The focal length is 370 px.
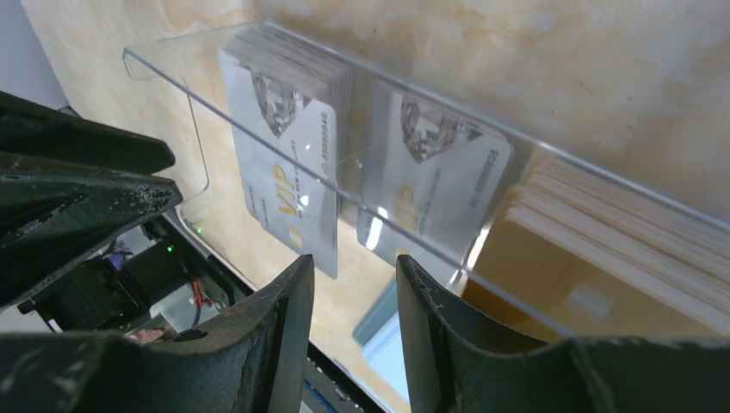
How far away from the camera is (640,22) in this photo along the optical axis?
0.282 feet

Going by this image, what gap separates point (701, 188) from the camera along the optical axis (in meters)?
0.094

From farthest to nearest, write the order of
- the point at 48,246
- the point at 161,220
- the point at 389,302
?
the point at 161,220
the point at 389,302
the point at 48,246

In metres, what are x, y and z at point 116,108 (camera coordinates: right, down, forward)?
(-0.253, -0.102, 0.375)

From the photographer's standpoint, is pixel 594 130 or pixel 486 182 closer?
pixel 594 130

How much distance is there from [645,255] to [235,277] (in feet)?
1.290

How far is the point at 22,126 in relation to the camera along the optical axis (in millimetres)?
146

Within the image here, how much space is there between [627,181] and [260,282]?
1.032 feet

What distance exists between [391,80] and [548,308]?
3.65 inches

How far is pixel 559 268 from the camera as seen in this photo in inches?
3.46

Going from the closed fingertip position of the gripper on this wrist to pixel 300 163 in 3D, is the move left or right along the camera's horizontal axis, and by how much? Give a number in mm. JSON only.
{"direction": "left", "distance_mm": 21}

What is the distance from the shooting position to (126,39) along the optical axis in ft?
0.903

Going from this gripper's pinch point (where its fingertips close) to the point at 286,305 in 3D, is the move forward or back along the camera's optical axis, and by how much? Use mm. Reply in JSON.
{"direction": "back", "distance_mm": 56}

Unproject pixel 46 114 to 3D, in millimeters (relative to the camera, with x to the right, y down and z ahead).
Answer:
(-131, -39, 151)

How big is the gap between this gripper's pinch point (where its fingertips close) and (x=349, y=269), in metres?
0.084

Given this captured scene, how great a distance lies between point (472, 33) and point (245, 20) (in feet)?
0.382

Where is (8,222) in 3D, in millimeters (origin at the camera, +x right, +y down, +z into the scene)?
(-129, 5, 133)

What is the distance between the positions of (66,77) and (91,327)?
0.972 feet

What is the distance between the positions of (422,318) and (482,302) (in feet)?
0.097

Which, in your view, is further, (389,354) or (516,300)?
(389,354)

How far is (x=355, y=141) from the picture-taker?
16.6 centimetres

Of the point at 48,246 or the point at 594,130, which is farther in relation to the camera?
the point at 48,246

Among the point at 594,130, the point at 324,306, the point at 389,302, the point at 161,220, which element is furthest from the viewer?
the point at 161,220

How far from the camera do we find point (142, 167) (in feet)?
0.584

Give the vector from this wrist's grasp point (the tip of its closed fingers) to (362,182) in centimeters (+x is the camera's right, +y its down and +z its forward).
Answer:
(0.3, -3.3, 2.7)

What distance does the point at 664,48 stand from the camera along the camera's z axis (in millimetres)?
86

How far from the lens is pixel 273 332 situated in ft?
0.260
